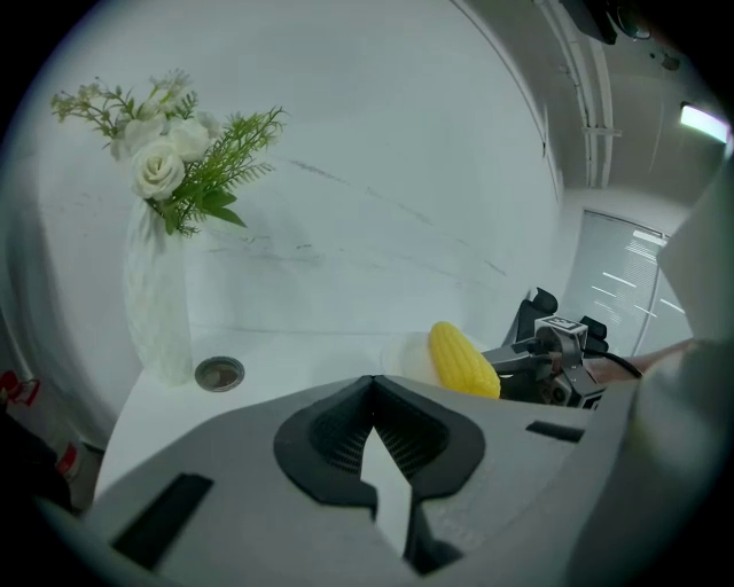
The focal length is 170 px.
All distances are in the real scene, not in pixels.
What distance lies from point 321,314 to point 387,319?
181 millimetres

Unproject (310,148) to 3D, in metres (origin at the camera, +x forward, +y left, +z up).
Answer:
(0.244, 0.102, 0.254)

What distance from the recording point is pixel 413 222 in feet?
1.308

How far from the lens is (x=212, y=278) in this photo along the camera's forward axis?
23.9cm

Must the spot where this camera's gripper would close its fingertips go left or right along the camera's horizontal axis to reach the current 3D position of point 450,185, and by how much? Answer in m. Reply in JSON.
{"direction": "right", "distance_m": 0.221}

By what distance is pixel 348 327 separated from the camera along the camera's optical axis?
409 millimetres

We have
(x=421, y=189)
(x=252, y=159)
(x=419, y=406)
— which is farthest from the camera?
(x=421, y=189)

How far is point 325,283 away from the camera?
34.6 centimetres

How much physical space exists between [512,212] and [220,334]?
1.122 metres

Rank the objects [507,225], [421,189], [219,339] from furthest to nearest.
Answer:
[507,225] → [421,189] → [219,339]

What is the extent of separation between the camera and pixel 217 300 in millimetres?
253

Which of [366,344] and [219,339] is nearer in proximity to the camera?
[219,339]

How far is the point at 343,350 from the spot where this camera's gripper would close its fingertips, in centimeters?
25.7

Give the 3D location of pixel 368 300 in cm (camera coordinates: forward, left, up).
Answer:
(41.1, -0.1, -2.0)

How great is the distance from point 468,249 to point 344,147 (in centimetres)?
49.4

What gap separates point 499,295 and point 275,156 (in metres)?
1.097

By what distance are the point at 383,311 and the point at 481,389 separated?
317 millimetres

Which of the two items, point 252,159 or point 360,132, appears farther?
point 360,132

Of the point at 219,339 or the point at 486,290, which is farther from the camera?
the point at 486,290

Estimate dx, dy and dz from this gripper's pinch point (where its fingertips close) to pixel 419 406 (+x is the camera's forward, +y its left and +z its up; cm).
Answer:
(-4.1, -1.5, 0.1)

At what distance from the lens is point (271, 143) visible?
0.695 feet

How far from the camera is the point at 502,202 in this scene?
1.875ft

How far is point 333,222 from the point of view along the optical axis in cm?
31.2

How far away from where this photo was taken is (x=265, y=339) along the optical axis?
0.973ft

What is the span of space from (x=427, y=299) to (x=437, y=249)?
155 millimetres

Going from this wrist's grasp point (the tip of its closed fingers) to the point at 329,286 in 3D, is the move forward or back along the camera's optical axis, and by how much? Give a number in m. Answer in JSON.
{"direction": "forward", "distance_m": 0.242}

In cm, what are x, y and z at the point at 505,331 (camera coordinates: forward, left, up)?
(118.3, -111.9, -32.4)
